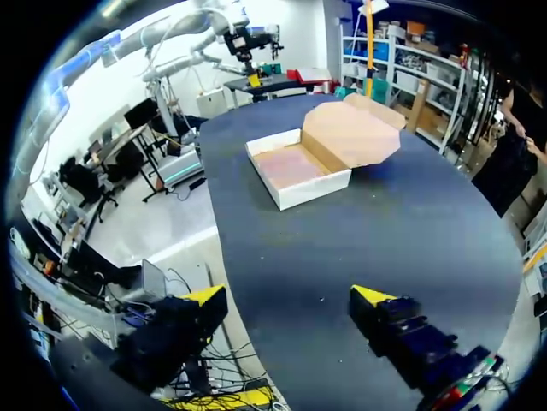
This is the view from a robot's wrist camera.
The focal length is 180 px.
**Question:** Estimate the distance between the camera and the spot at column 169, row 192. In meters, please. Digits only.
**Answer:** 1.590

**Question:** Say which is more distant from the camera: the spot at column 221, row 271 or the spot at column 178, row 162.
**Answer:** spot at column 178, row 162

**Question:** Let me know the depth of the spot at column 259, row 223. In meters, please. Digits only.
**Answer:** 0.296

**Question:** What's the camera depth reading for the spot at column 174, row 293? In meters, please. Digits only.
**Answer:** 0.847

